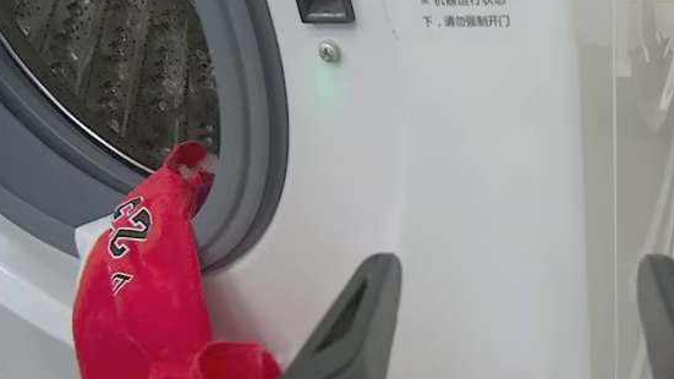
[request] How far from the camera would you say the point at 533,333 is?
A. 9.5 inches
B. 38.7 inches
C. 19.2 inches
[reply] A.
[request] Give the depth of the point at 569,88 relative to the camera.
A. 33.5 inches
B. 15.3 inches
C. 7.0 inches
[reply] C.
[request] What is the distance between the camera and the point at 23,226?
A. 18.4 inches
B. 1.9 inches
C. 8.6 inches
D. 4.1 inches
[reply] A.
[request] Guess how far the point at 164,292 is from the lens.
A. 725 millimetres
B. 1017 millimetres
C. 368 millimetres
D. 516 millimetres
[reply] C.
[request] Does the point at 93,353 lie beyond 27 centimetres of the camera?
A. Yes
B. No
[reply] A.
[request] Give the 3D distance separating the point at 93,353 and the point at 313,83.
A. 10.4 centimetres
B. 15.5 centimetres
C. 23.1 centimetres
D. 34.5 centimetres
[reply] C.
